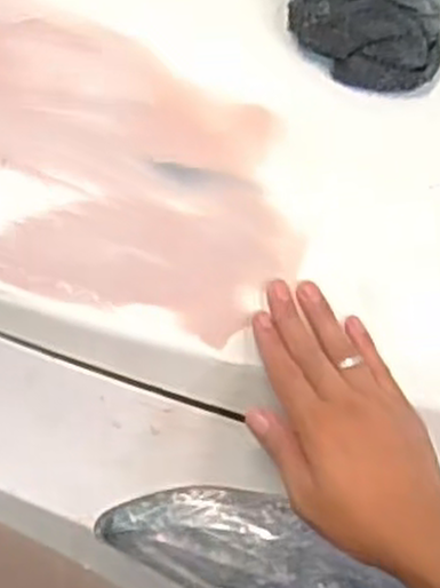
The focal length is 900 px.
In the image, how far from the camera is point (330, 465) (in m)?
0.51

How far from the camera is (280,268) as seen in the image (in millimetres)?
589

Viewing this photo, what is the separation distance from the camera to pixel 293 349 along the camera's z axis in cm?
56.4

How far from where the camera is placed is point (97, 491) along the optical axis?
627 mm

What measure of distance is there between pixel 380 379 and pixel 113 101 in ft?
0.84

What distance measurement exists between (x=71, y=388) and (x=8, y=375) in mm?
41

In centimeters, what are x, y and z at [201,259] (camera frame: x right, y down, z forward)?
(-1.2, -2.3, 58.7)

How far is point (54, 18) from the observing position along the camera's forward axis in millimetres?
626

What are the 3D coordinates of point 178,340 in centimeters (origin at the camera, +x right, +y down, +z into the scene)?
(-2.7, 3.0, 59.2)

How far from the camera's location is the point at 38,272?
585mm

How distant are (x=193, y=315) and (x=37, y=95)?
0.18 metres

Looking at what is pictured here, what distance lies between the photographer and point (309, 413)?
0.54m

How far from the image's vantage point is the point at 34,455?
61.6cm

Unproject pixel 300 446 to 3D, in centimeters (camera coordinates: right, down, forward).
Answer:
(4.8, 9.0, 53.6)

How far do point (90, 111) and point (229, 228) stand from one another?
0.407 ft

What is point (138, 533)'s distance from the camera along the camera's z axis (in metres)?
0.63

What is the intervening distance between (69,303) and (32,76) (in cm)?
15.7

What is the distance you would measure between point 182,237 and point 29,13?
0.20 m
